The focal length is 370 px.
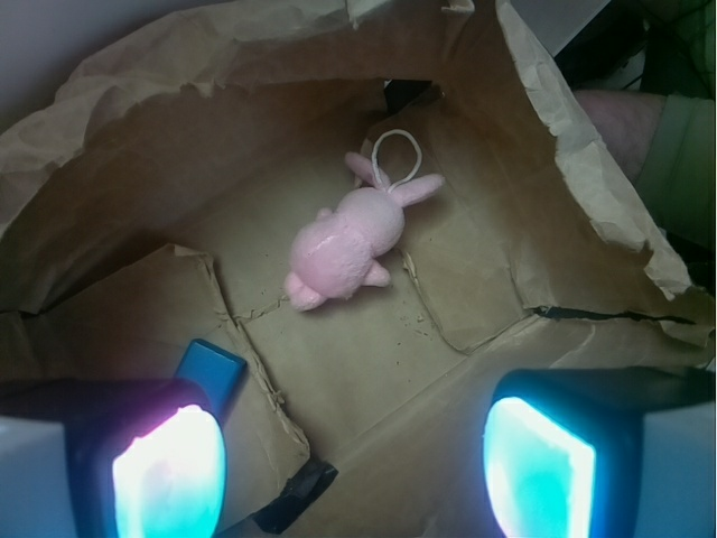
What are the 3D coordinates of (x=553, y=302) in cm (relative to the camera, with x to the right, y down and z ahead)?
(13.1, 1.8, 22.3)

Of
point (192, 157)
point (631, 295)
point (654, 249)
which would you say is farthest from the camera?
point (192, 157)

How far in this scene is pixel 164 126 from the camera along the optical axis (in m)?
0.168

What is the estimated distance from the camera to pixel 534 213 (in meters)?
0.215

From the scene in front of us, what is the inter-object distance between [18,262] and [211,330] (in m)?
0.102

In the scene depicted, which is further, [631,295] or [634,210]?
[631,295]

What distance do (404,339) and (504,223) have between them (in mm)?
99

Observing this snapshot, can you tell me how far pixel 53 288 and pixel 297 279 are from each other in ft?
0.452

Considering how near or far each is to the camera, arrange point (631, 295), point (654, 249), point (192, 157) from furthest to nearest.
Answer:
1. point (192, 157)
2. point (631, 295)
3. point (654, 249)

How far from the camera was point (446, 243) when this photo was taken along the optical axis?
0.798 feet

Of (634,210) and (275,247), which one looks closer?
(634,210)

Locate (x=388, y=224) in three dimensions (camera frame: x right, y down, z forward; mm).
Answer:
(26, -26, 199)

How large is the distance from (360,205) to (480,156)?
0.294 feet

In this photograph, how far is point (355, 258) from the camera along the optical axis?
7.75 inches

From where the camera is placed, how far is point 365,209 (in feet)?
0.654

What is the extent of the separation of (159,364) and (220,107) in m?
0.147

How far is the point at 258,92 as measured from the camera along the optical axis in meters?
0.187

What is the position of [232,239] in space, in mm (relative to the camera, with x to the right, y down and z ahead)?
(-69, -22, 234)

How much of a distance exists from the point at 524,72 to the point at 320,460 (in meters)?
0.214

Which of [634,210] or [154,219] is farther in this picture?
[154,219]

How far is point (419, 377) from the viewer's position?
0.751 feet

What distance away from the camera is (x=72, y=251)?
19.2cm

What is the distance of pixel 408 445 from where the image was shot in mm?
219
